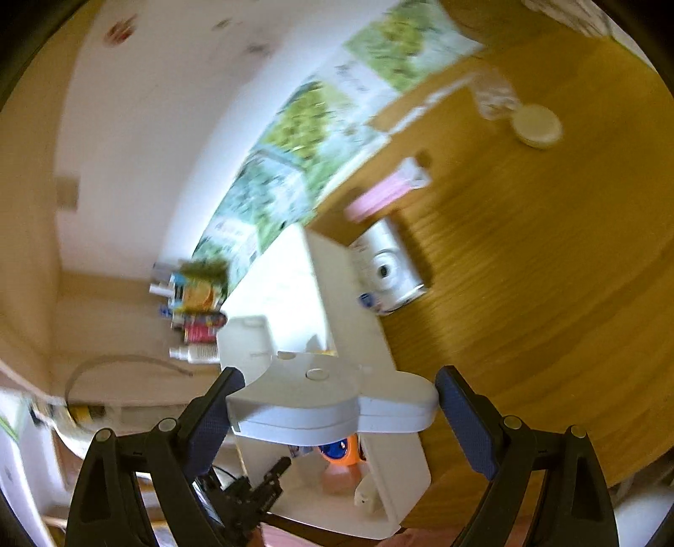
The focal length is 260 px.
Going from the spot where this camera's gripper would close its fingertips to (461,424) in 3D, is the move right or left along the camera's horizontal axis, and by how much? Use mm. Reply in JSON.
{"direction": "right", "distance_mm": 45}

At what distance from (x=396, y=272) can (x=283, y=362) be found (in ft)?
0.519

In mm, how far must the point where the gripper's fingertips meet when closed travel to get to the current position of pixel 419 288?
132

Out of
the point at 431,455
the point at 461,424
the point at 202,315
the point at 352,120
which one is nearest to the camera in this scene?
the point at 461,424

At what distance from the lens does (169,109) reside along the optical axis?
22.8 cm

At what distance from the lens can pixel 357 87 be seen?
0.291 metres

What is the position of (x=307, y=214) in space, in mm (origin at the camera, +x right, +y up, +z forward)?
(-53, 128, 391)

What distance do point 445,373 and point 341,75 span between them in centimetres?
38.4

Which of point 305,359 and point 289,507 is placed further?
point 289,507

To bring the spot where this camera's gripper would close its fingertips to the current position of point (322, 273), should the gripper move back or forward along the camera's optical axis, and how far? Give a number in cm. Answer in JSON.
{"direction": "forward", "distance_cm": 11.1}

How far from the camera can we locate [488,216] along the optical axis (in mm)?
206

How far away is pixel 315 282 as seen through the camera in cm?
22.4

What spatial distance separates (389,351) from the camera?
26.2 cm

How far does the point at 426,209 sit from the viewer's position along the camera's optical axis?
0.831 feet

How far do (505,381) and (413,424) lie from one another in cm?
13.9

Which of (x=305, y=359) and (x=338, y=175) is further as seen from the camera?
(x=338, y=175)

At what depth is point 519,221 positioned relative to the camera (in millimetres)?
185

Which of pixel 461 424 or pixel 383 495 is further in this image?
pixel 383 495

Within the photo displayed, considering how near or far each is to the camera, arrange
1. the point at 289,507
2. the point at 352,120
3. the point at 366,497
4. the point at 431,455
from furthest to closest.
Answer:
the point at 352,120 → the point at 289,507 → the point at 431,455 → the point at 366,497

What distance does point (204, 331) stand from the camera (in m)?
0.532

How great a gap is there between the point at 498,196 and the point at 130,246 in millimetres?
636

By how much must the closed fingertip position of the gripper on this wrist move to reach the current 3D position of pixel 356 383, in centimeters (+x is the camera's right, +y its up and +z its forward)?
(0.5, 0.0, -2.4)

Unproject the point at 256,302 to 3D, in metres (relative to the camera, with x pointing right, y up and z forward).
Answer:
(-0.130, -0.010, 0.385)

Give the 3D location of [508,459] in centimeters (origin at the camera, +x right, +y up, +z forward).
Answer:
(4.7, -4.6, 5.0)

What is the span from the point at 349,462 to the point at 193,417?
238 mm

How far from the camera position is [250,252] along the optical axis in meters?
0.513

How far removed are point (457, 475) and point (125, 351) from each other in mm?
635
